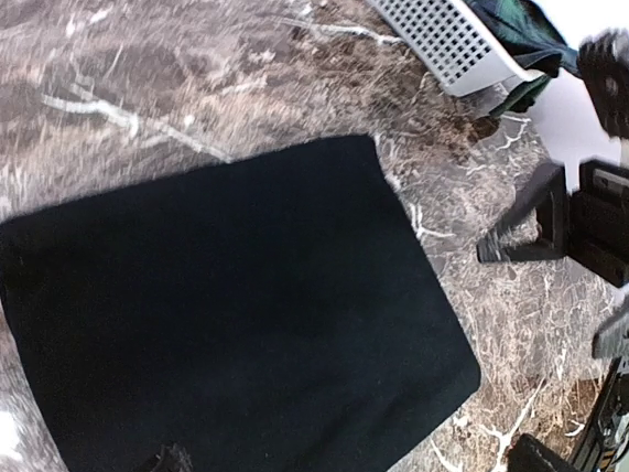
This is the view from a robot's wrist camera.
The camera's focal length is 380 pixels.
gripper-frame up/down to the white slatted basket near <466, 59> (centimeters; use signs: + is up) = 15
distance, fingertips to the black cloth near <250, 313> (centimeters) = 15
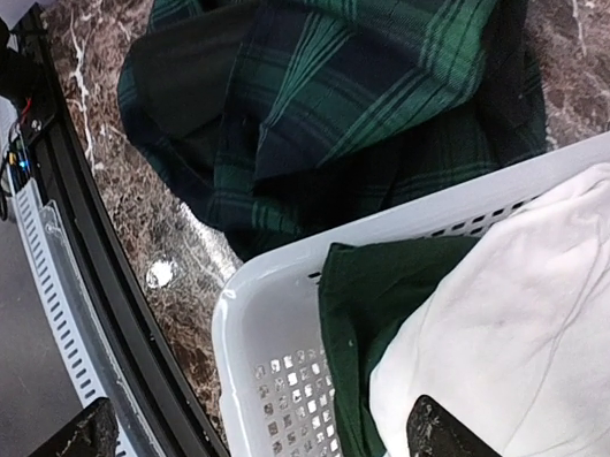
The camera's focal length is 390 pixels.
distance, fingertips to the cloth near <523, 342> (centimeters) = 15
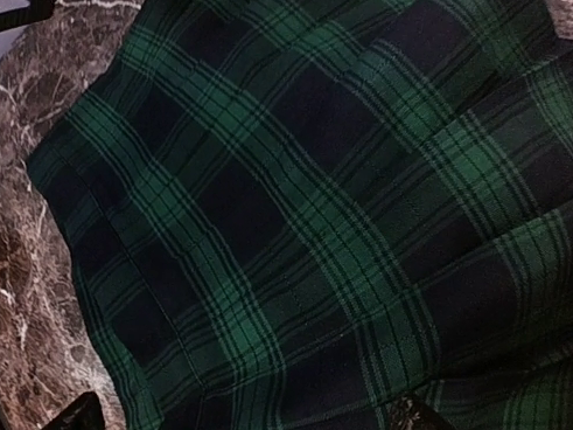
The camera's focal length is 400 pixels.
distance, fingertips to the tartan (centimeters) = 15
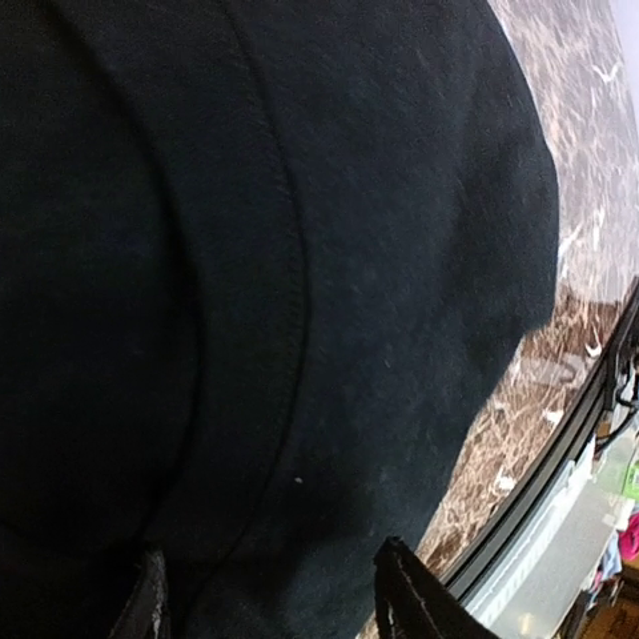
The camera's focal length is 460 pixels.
distance, fingertips to the black cloth near <61, 160> (centimeters) = 9
